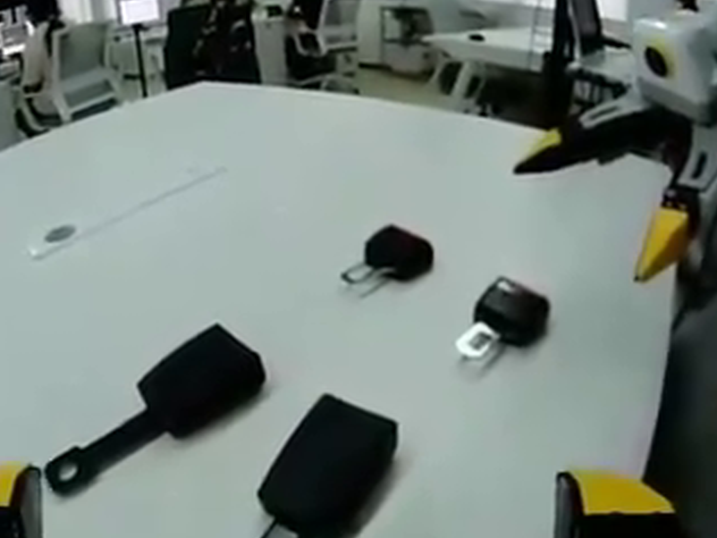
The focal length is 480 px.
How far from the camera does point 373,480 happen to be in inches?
9.16

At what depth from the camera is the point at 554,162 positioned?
0.32m

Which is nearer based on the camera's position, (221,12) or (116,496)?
(116,496)

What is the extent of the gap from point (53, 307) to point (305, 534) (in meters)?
0.32

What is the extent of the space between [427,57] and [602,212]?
4390 millimetres

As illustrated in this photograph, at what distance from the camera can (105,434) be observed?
25.9cm

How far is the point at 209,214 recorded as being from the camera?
52.8 centimetres

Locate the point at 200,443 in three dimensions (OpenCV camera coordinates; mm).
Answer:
(-94, 109, 270)

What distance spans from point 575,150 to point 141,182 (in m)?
0.56

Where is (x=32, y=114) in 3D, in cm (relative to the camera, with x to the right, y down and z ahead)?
(-204.6, -97.6, 242.8)

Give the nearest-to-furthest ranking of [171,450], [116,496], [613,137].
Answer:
[116,496] → [171,450] → [613,137]

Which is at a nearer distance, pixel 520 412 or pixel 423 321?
pixel 520 412

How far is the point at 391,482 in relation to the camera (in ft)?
0.83

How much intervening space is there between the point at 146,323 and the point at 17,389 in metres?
0.12

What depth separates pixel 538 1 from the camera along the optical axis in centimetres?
349.2

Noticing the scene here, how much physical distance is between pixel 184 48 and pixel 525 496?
3178 millimetres

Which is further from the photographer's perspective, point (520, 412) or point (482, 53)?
point (482, 53)

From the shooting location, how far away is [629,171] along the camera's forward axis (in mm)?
642

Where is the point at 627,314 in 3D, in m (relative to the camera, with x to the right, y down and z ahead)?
(0.234, 0.041, 0.369)

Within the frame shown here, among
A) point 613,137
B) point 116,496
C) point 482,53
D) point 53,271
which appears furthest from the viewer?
point 482,53

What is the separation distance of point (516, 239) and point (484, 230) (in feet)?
0.12

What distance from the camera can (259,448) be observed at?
270mm

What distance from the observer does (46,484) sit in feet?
0.74
